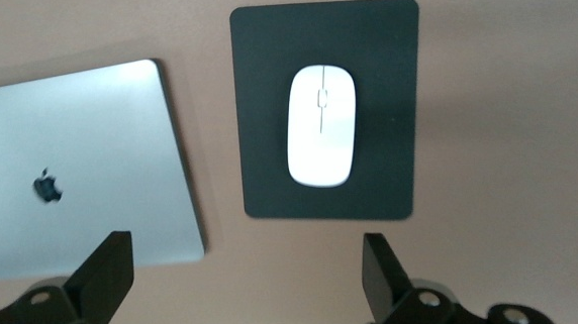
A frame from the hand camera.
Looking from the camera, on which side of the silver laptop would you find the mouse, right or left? right
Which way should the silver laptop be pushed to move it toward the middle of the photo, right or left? right
